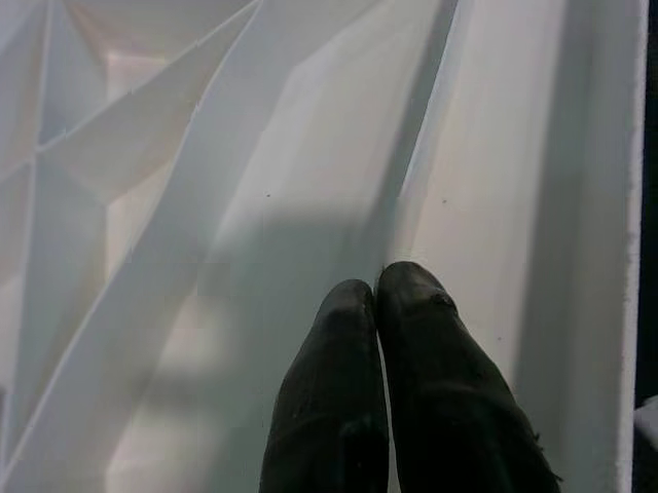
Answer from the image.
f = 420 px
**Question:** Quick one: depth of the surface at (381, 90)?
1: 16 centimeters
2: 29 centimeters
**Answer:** 1: 16 centimeters

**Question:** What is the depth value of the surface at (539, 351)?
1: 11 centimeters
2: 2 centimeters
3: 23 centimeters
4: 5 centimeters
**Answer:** 1: 11 centimeters

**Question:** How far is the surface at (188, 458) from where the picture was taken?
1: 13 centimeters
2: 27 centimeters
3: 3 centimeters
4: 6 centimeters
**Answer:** 1: 13 centimeters

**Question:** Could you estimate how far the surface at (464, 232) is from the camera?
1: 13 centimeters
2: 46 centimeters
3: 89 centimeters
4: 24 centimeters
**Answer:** 1: 13 centimeters

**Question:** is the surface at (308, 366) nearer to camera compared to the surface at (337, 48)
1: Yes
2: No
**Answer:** 1: Yes

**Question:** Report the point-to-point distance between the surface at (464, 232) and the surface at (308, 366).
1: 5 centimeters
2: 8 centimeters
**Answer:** 2: 8 centimeters

